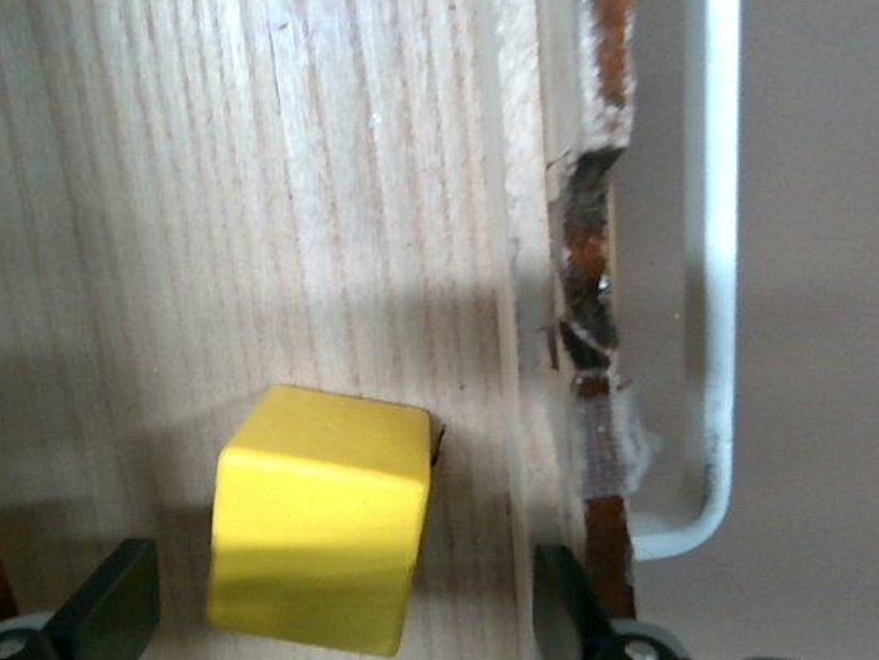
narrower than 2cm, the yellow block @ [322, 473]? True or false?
False.

